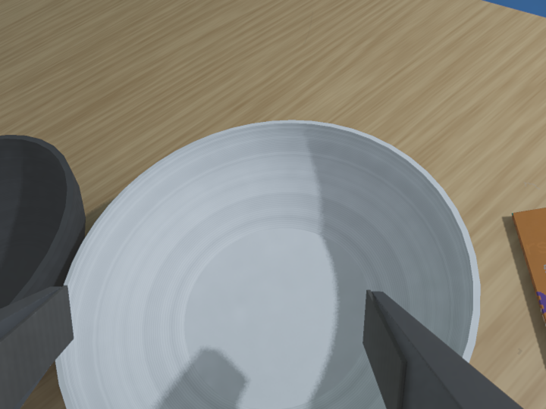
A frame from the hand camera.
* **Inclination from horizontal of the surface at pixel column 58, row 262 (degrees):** 78
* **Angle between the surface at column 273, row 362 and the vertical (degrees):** 90
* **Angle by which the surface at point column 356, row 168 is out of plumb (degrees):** 28
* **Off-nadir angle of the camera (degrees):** 39
